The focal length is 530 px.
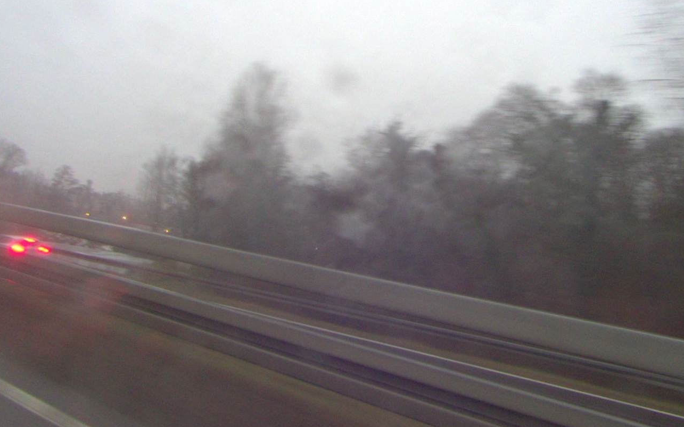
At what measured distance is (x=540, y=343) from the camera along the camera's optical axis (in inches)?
761

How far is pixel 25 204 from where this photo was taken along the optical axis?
588 centimetres

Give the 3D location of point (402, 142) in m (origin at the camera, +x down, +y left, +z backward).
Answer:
(-9.95, -8.82, -75.69)

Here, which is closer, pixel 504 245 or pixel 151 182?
pixel 504 245

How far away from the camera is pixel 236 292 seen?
4.00m

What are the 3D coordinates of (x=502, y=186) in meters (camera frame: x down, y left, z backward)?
(-2.03, -12.51, -40.44)

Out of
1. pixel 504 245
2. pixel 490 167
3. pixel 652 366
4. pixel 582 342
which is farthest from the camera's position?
pixel 490 167

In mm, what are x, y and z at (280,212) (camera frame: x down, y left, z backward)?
(-92, 5656, -48829)

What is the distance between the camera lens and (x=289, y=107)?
51.0 meters

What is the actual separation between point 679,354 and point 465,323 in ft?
24.4

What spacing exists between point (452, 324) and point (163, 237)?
16.5 metres

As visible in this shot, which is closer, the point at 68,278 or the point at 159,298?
the point at 68,278

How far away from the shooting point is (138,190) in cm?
2860

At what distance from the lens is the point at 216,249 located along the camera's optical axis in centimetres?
425

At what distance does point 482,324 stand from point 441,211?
78.1ft

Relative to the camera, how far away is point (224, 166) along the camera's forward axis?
49586mm

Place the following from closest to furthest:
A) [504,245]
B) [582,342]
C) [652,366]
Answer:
[652,366]
[582,342]
[504,245]

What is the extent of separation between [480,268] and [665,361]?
9.89 meters

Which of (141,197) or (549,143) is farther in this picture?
(549,143)

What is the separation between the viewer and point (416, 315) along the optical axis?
2237 centimetres

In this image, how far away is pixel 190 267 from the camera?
4345 millimetres

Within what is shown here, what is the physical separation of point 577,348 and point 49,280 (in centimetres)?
1816

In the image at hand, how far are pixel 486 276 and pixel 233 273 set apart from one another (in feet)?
75.3
